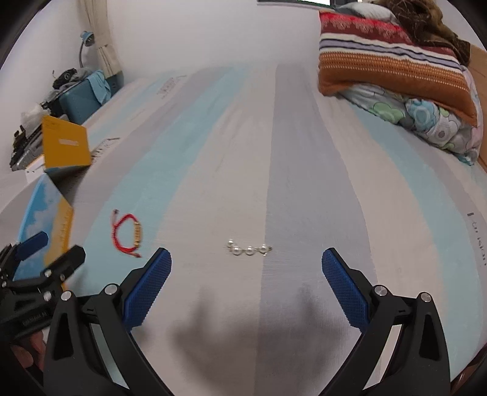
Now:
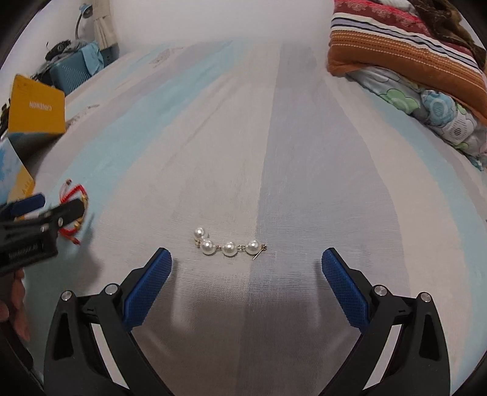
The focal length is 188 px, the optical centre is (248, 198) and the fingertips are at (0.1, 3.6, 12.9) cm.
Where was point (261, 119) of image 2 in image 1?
[264, 153]
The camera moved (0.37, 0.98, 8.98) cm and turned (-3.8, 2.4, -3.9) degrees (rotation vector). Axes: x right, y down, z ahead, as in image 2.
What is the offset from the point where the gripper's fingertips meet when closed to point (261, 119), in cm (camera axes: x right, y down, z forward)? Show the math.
Match in image 1: (264, 153)
Lens distortion: too large to triangulate
Estimated depth: about 25.8 cm
Right of the camera: about 1.8 cm
Down from the camera: about -11.6 cm
Offset = (right, down, depth) - fingertips = (1.8, -11.6, 25.8) - (0.1, 3.6, 12.9) = (1.7, -15.2, 12.9) cm
Between the fingers? no
